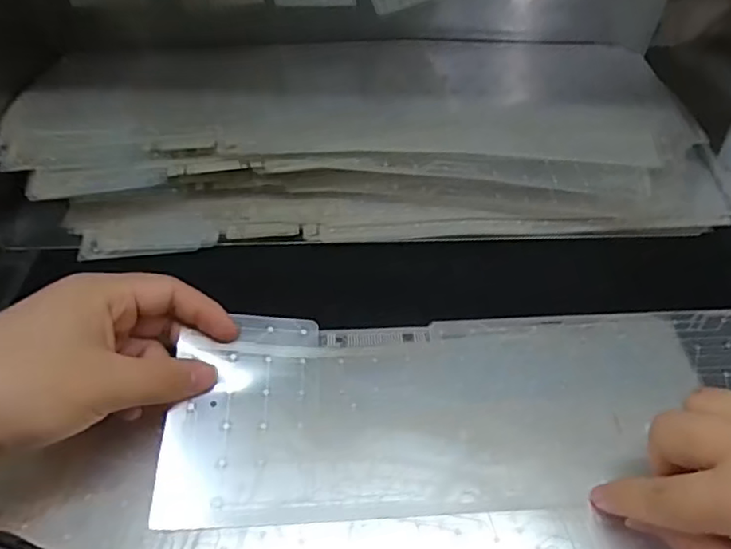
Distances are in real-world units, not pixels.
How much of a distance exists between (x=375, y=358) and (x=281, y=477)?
0.267ft

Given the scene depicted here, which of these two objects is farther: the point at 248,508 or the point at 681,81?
the point at 681,81

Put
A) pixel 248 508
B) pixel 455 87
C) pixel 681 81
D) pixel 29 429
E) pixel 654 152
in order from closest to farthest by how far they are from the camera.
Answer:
pixel 29 429 → pixel 248 508 → pixel 654 152 → pixel 455 87 → pixel 681 81

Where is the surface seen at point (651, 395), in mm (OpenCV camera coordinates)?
(157, 66, 313)

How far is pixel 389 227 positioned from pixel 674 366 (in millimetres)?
192

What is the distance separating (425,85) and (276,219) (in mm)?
143

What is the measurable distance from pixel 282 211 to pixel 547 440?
0.723ft

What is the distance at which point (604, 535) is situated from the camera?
0.268m

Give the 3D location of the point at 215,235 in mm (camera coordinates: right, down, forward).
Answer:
(-97, -25, 386)

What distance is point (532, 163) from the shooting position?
14.11 inches

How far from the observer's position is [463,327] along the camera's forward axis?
347 mm

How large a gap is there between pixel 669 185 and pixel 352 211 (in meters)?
0.218

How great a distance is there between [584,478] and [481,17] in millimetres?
343

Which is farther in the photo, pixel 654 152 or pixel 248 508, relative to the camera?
pixel 654 152

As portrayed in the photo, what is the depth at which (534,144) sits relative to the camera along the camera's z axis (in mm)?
359

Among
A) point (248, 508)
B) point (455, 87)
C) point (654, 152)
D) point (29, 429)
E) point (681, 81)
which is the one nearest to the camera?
point (29, 429)

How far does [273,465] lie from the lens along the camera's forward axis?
0.297 meters

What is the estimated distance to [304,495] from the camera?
0.286 m

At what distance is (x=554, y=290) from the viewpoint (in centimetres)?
40.5

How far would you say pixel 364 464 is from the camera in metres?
0.296

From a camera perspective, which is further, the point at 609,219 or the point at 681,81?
the point at 681,81

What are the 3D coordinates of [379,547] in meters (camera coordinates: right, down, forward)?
(0.007, 0.126, 0.271)

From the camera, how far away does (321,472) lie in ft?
0.965
